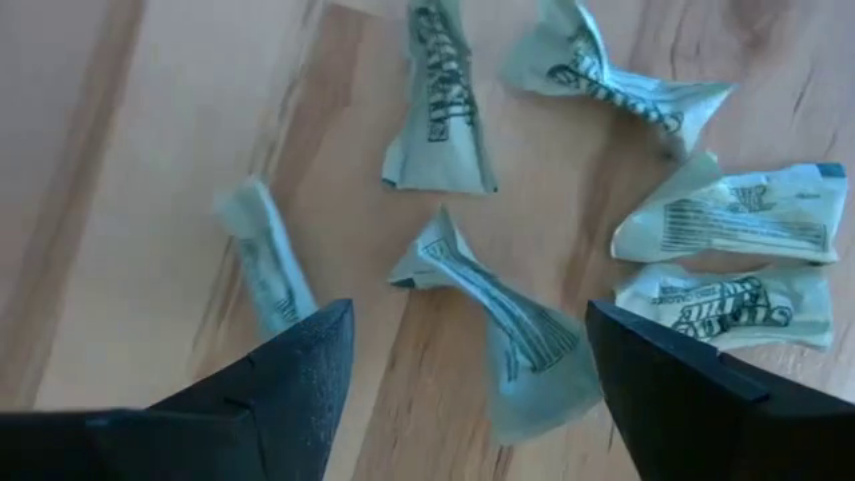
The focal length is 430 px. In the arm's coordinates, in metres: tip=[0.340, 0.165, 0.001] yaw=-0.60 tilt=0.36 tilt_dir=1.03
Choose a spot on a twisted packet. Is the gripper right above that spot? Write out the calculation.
Twisted packet: at (501, 321)
Spot straight below the gripper: (478, 315)
Offset right in the image ≈ 0.004 m
Offset up in the image ≈ -0.001 m
Image right, in the arm's axes = (cos(yaw), sin(yaw)) = (cos(-0.60), sin(-0.60)) = (0.825, -0.565)
Image up, in the arm's axes = (-sin(yaw), cos(yaw)) = (0.565, 0.825)
Move = offset right × image right + offset up × image up = 0.004 × (0.825, -0.565) + (-0.001) × (0.565, 0.825) = (0.003, -0.003) m
Goal = tip + move = (0.340, 0.165) + (0.003, -0.003) = (0.343, 0.162) m
Distance to move = √(0.003² + (-0.003)²) = 0.004 m
Lined up (within 0.02 m)? 0.004 < 0.02, so yes
